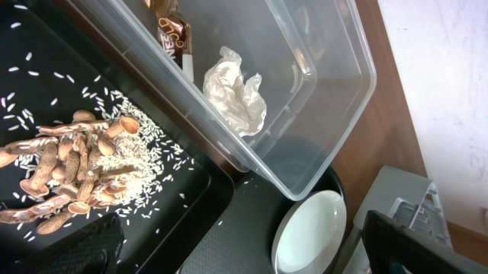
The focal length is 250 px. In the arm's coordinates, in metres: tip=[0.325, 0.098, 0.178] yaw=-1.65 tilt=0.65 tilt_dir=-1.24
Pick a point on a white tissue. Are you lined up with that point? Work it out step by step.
White tissue: pixel (234, 97)
Where the gripper would land if it went straight down: (136, 138)
Gap right in the picture ≈ 0.088 m
Gap up in the picture ≈ 0.039 m
Picture right, in the arm's axes = (cos(yaw), sin(yaw)) = (cos(-1.65), sin(-1.65)) = (-0.079, -0.997)
Picture up, in the arm's axes = (-sin(yaw), cos(yaw)) = (0.997, -0.079)
Move = gap right × picture right + gap up × picture up = 0.088 × (-0.079, -0.997) + 0.039 × (0.997, -0.079) = (0.032, -0.091) m
New position = tip + move = (0.325, 0.098) + (0.032, -0.091) = (0.357, 0.007) m
Length of the move = √(0.032² + (-0.091)²) = 0.096 m
Lined up (within 0.02 m)? 0.096 ≥ 0.02, so no
